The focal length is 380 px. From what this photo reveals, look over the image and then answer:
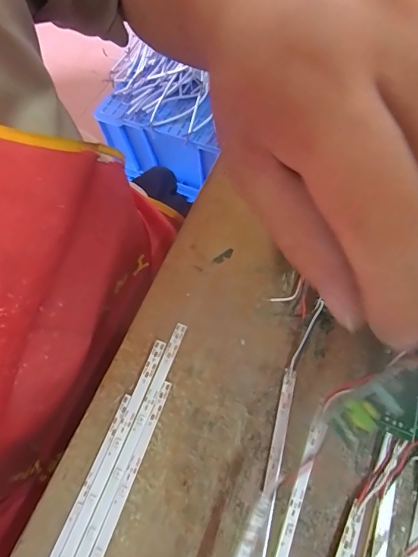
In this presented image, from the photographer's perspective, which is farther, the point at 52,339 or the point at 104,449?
the point at 52,339

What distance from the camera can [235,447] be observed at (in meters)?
0.202

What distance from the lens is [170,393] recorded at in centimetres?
21.5

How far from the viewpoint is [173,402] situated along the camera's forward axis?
0.214m

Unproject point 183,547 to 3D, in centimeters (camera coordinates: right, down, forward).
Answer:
(-1.1, 12.1, 18.9)

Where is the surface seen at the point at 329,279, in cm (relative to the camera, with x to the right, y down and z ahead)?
(3.8, 0.0, 11.6)

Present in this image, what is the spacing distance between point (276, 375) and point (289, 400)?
1.4 centimetres

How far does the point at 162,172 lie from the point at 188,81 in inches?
13.35

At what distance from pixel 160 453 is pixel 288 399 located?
0.070m

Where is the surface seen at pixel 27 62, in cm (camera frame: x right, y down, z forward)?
(-11.0, -13.1, 22.5)

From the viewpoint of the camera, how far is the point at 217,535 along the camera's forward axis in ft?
0.619

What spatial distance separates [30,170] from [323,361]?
0.647 feet

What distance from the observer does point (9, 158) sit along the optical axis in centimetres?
21.1

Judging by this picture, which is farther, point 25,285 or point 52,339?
point 52,339

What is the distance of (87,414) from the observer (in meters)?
0.215

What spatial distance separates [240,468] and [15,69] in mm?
251

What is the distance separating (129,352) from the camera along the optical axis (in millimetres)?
225

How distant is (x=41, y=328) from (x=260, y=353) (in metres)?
0.127

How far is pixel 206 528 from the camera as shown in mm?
190

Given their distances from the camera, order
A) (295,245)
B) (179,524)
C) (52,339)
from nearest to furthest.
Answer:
(295,245), (179,524), (52,339)

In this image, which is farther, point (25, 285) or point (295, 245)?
point (25, 285)

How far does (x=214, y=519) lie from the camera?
0.627 ft

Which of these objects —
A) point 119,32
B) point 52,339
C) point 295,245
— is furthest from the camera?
point 119,32
